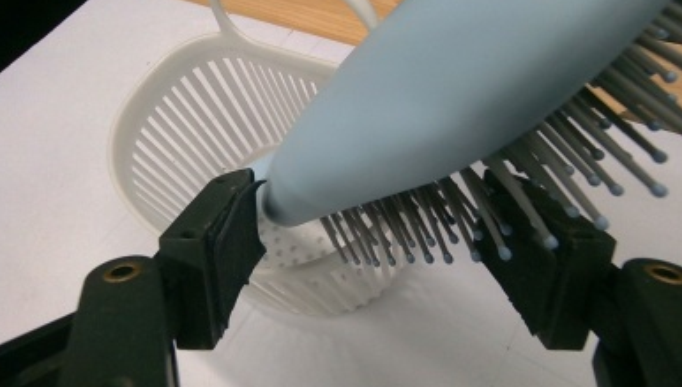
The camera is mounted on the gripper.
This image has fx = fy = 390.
Q1. How far into the scene is the pale blue hairbrush at [456, 89], counting from the camera in cm? Just the number.
A1. 5.5

Q2. How much is the distance from the pale blue hairbrush at [456, 89] to pixel [101, 195] in cm? Just the number.
A2. 29.0

Q3. Pixel [467, 257] and pixel [20, 209]: which of them is farther from the lens?
A3. pixel [20, 209]

Q4. Pixel [20, 73] vs pixel [325, 242]: is the first one nearer the camera?
A4. No.

Q5. If you measured straight from pixel [227, 53] to pixel [20, 73] with a ruler, what would you get in cm? Just the number.
A5. 33.1

Q6. what is distance of pixel [55, 136] to the camera
I need it in cm. Just the number.
A6. 31.8

Q7. quick q: pixel [227, 53] under 10 centimeters from the cam?
A7. No.

Q8. What's the range from the camera to pixel [101, 195] in cm? Just the number.
A8. 27.4

